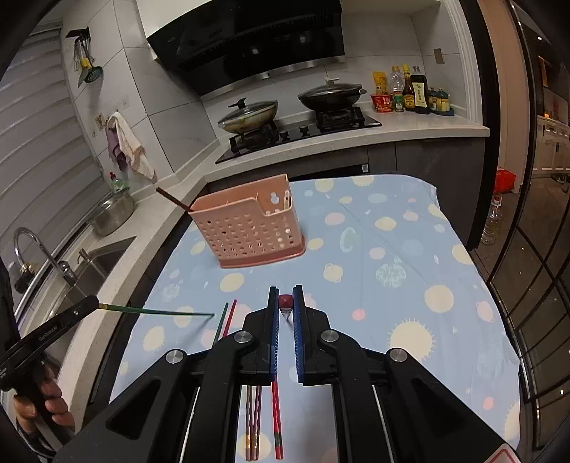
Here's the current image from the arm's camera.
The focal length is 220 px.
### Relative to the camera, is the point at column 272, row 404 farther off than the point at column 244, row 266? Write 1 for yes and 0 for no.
0

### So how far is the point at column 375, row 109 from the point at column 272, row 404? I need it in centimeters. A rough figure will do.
They're about 133 cm apart.

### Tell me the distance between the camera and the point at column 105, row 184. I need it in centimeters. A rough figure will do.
Looks like 88 cm.

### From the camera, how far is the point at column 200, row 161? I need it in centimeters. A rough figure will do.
Around 107 cm.

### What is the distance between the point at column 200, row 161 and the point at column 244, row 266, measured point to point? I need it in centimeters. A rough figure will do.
Around 87 cm.

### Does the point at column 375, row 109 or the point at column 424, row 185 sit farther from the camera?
The point at column 375, row 109.

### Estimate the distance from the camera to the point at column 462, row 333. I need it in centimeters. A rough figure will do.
Its depth is about 21 cm.

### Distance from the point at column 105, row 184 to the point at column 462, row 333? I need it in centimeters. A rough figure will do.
About 147 cm apart.

